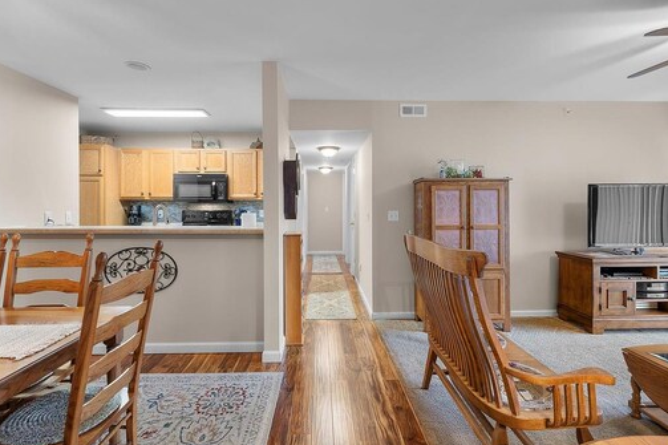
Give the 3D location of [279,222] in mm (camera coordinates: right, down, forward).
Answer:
(-449, -4, 3037)

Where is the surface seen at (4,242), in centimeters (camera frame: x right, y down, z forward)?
(-174, 10, 195)

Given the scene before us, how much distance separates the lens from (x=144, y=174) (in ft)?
17.4

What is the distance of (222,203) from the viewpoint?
568cm

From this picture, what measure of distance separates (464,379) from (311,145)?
3.92 meters

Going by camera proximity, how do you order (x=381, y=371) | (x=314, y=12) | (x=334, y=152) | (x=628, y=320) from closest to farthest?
1. (x=314, y=12)
2. (x=381, y=371)
3. (x=628, y=320)
4. (x=334, y=152)

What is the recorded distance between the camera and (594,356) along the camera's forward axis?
10.2 ft

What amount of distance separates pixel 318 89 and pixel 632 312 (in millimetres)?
3815

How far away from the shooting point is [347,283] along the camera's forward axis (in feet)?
19.7

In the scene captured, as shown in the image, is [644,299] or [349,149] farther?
[349,149]

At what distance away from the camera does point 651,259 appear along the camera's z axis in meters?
3.61

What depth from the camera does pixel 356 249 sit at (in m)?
6.18

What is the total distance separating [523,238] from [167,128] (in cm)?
494

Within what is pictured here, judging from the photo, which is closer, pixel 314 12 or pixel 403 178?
pixel 314 12

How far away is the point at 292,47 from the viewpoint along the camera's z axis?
8.96 ft

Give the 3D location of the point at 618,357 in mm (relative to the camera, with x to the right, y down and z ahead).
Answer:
(2334, 1108, 3065)

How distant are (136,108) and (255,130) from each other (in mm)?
1701

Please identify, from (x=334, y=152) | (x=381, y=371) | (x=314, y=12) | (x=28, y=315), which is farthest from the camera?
(x=334, y=152)

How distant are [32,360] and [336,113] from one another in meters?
3.52

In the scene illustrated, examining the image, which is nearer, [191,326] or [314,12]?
[314,12]

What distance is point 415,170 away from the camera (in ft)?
13.7

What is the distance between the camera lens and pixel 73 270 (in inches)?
123

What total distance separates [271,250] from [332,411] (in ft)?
4.14
